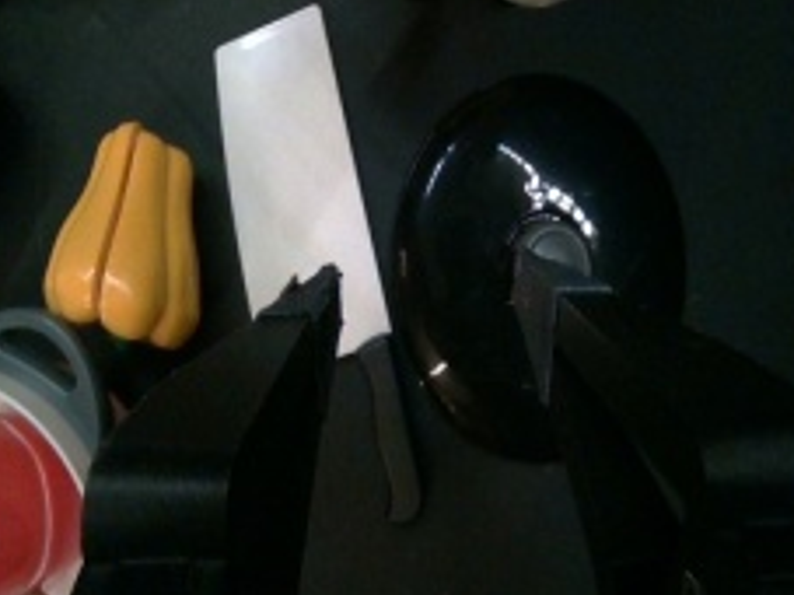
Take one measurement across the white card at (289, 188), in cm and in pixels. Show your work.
Actual size ~ 4.9 cm
Edge pixels: (233, 201), (356, 174)
Size in pixels = sqrt((356 - 233)**2 + (201 - 174)**2) = 126 px
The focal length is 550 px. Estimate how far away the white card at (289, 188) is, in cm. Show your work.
Depth = focal length * actual size / size in pixels = 550 * 4.9 / 126 = 21.4 cm
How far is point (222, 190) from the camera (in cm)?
21.8
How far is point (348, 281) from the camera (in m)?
0.213
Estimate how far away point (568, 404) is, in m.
0.119
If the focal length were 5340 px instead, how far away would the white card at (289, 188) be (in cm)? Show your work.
Depth = focal length * actual size / size in pixels = 5340 * 4.9 / 126 = 207.7 cm
